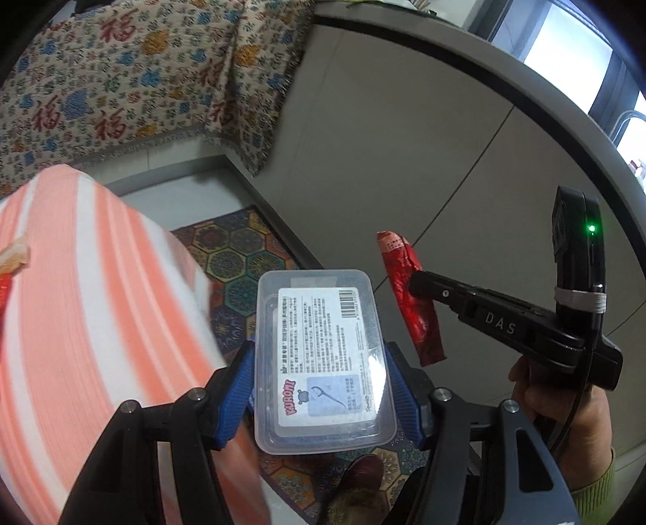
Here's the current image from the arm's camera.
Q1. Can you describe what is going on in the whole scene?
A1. Your black gripper with blue pads is holding a clear plastic box with a printed label. To the right, a person's hand is by another black device, with a red packet at its tip. A pink-and-white striped cloth is on the left, a fringed patterned cloth is at the top left, and a hexagon-patterned mat lies on the floor.

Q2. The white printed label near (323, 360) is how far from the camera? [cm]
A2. 10.1 cm

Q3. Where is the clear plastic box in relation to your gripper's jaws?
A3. Between the two blue-padded jaws

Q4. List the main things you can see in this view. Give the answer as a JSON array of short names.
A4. ["clear plastic box with a label", "red packet", "pink-and-white striped cloth", "patterned cloth with fringe", "hexagon-patterned mat", "black gripper marked APDS", "person's hand"]

